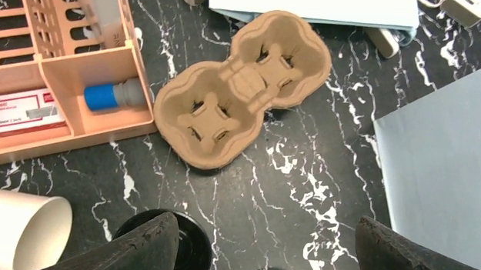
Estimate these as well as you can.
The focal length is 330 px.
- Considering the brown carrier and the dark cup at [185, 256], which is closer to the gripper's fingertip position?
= dark cup
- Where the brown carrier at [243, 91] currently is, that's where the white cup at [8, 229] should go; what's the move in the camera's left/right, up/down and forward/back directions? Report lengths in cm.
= 19.8 to the right, 14.2 up and 8.2 forward
